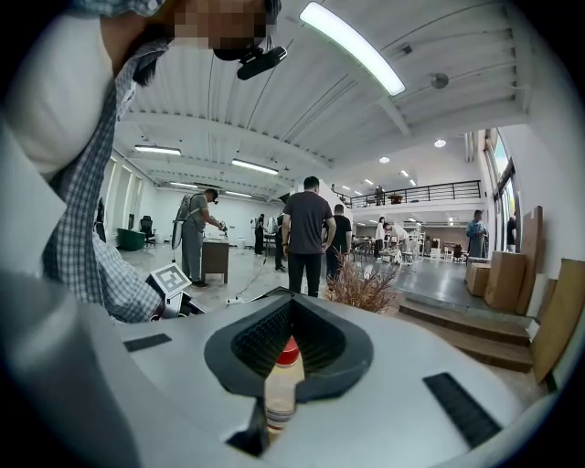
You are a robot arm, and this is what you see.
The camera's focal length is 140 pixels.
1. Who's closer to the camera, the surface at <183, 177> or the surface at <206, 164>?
The surface at <206, 164> sits closer.
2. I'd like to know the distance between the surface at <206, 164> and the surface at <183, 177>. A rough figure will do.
~1.9 m
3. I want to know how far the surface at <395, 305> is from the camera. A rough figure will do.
The depth is 1.6 m.
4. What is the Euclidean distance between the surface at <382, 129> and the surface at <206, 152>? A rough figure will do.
~3.7 m
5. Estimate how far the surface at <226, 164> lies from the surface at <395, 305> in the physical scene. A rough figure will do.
Close to 4.8 m.
